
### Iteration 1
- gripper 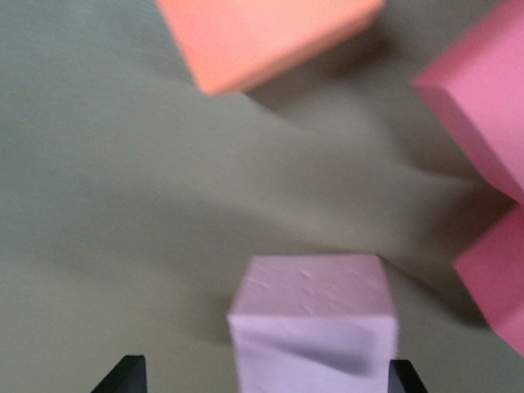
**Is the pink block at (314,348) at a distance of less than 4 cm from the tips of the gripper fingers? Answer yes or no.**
yes


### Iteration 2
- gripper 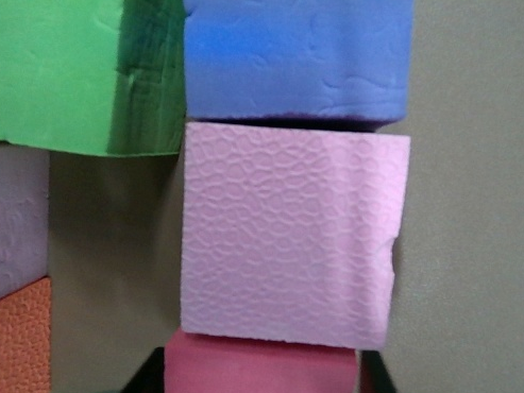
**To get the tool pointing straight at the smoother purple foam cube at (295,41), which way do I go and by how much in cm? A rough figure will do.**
right 1 / up 11

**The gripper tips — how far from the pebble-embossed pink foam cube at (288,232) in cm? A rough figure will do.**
8

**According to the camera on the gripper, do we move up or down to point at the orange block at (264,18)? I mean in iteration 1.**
up

